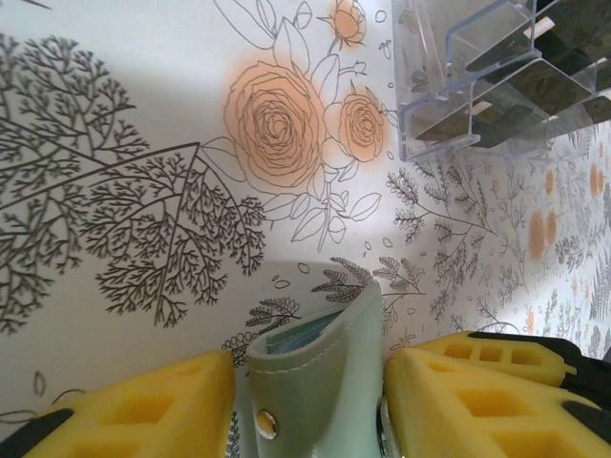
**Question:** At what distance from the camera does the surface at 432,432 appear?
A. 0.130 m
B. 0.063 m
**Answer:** B

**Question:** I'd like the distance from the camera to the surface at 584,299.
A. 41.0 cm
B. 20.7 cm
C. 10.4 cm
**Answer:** A

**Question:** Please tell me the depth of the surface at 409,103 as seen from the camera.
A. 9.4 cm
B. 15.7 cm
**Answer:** B

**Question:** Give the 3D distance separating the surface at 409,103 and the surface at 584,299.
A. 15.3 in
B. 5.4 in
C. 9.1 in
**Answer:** A

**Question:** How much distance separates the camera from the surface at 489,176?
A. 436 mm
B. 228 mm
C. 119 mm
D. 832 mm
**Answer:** B

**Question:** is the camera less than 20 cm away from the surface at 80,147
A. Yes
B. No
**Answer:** A

